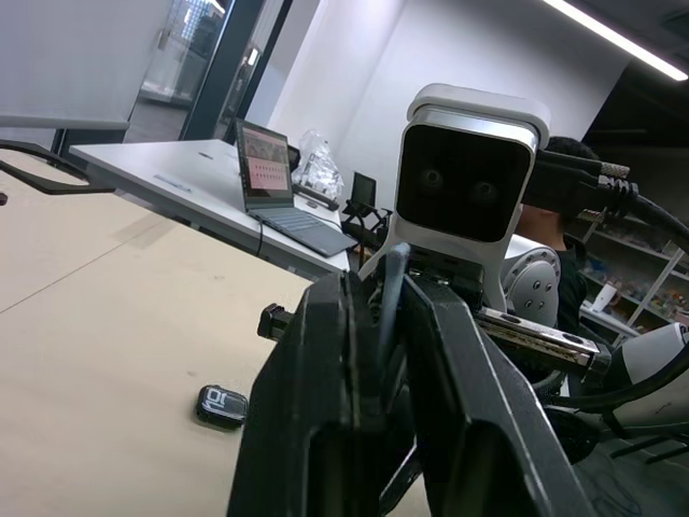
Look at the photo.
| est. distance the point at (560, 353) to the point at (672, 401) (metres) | 0.19 |
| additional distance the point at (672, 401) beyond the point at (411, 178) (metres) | 0.11 |
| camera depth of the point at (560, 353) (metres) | 0.13 |
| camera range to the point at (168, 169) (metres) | 1.09 |
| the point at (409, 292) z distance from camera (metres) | 0.08 |
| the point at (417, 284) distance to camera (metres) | 0.08 |
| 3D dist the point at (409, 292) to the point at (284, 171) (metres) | 1.25 |
